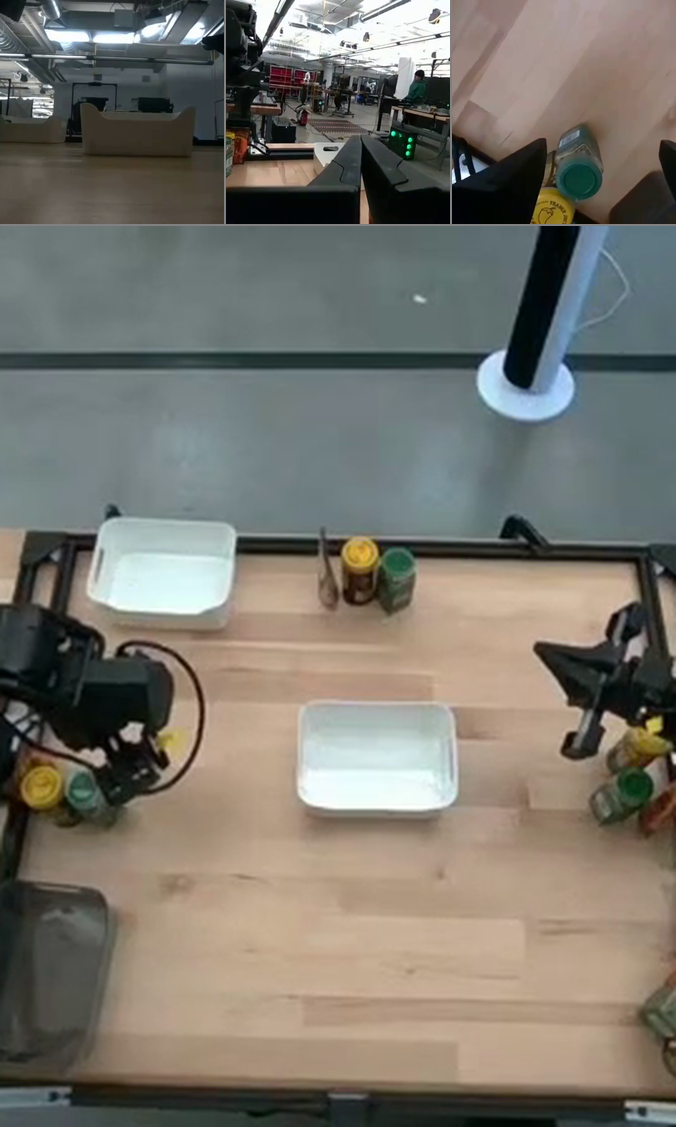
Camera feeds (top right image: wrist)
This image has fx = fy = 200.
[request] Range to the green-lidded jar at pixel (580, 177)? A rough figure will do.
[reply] 188 mm
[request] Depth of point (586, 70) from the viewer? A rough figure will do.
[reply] 271 mm
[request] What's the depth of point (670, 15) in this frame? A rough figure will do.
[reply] 246 mm
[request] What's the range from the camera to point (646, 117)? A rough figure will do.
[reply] 280 mm
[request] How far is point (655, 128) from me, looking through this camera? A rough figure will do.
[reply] 283 mm
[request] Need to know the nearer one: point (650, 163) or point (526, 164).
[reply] Point (526, 164)
